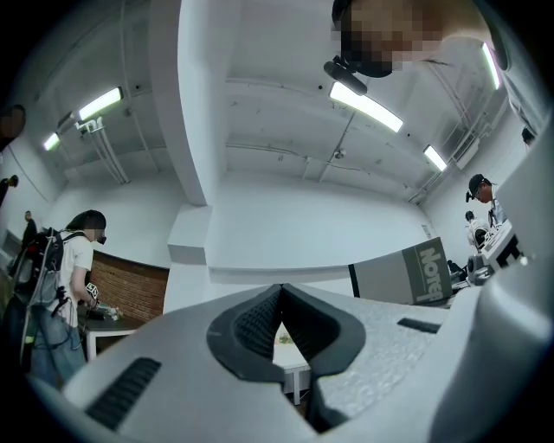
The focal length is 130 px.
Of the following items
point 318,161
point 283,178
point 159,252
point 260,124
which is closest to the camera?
point 159,252

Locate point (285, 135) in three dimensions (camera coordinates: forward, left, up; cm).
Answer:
(195.7, -11.9, 141.1)

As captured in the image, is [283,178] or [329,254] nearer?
[329,254]

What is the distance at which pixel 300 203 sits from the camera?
2.02 meters

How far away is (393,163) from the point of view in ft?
7.61

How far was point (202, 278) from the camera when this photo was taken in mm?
1137

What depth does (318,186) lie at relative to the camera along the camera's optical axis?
2.37 metres

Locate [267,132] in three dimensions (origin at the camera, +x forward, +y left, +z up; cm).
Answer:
(191.1, 16.6, 143.1)

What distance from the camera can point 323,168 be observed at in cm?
223.4

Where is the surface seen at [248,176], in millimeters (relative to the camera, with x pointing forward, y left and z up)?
(2176, 522, 762)

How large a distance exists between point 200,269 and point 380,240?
8.721 feet

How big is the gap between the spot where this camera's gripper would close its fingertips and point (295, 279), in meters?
1.55

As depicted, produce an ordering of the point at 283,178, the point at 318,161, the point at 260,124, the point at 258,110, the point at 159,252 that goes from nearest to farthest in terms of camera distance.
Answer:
the point at 159,252
the point at 258,110
the point at 260,124
the point at 318,161
the point at 283,178

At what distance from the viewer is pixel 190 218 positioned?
51.68 inches

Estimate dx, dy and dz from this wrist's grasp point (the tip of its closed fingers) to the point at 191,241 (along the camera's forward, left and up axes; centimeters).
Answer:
(106.1, 87.8, -16.9)

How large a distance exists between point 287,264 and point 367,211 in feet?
6.39

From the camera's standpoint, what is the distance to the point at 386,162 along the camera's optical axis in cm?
232.4

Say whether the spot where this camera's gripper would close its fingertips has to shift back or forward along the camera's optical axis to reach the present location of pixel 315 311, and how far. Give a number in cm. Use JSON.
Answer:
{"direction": "back", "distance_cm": 4.0}

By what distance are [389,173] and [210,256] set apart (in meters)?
4.01

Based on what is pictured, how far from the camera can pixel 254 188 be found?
203.1 centimetres

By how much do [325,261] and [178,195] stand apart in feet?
7.61

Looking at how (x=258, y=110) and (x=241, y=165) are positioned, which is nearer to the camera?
(x=258, y=110)

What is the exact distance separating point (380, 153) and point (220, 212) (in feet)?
10.65

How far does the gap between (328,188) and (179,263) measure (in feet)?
8.59

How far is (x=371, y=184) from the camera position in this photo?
2580 mm

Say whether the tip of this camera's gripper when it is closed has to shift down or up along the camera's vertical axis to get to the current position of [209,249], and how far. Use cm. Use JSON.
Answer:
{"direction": "down", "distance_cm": 27.5}

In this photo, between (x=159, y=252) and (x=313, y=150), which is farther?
(x=313, y=150)
